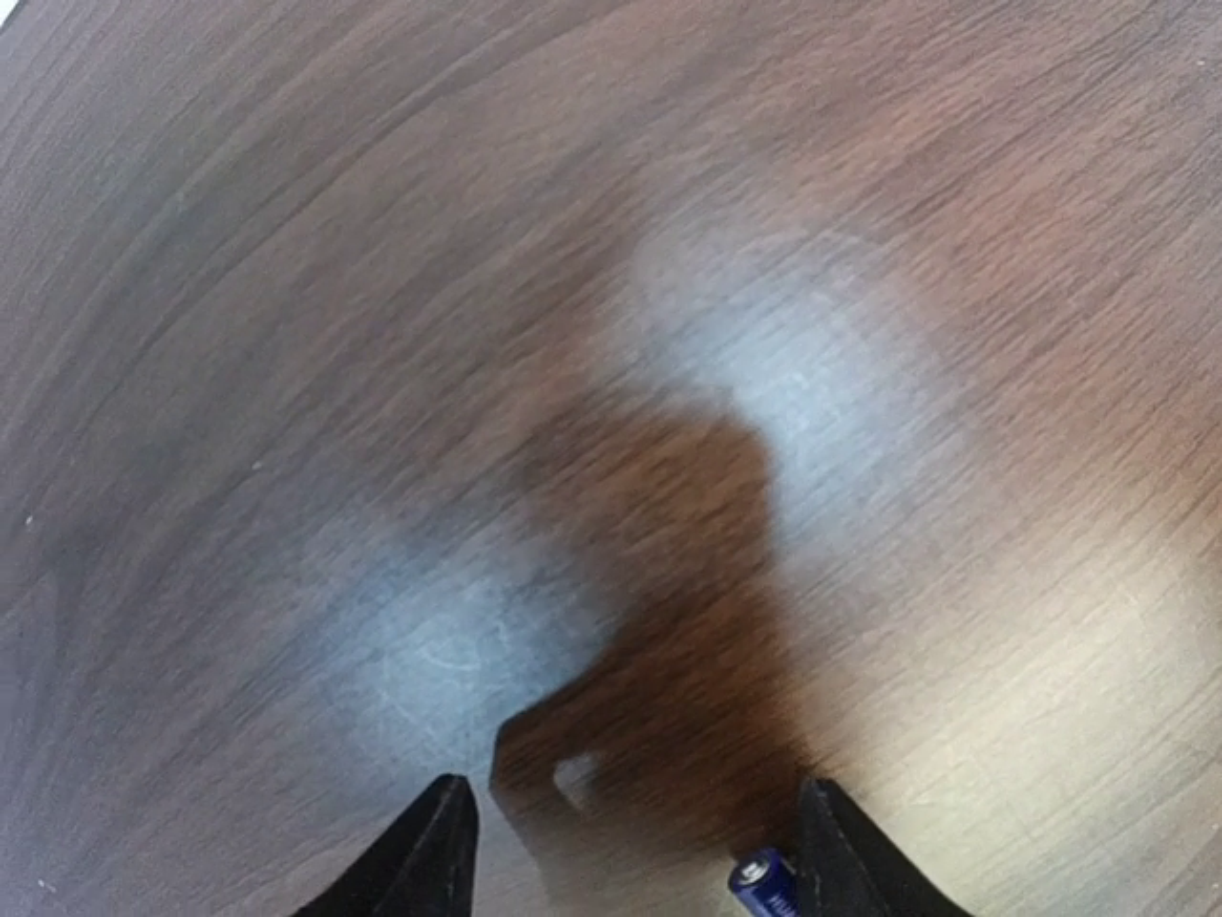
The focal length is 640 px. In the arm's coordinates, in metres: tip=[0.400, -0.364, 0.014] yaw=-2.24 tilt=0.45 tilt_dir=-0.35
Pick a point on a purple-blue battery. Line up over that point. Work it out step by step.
Purple-blue battery: pixel (760, 879)
Spot straight below the gripper: (638, 796)
Gap right in the image: about 0.021 m
Gap up in the image: about -0.014 m
Image right, in the arm's axes = (cos(yaw), sin(yaw)) = (cos(-2.24), sin(-2.24)) = (-0.620, -0.784)
Image up, in the arm's axes = (-sin(yaw), cos(yaw)) = (0.784, -0.620)
Move = gap right * image right + gap up * image up = 0.021 * (-0.620, -0.784) + (-0.014) * (0.784, -0.620) = (-0.024, -0.008) m
Goal = tip + move = (0.400, -0.364) + (-0.024, -0.008) = (0.376, -0.372) m
Distance to move = sqrt((-0.024)^2 + (-0.008)^2) = 0.025 m
Lined up to begin with (within 0.02 m)? 0.025 >= 0.02, so no
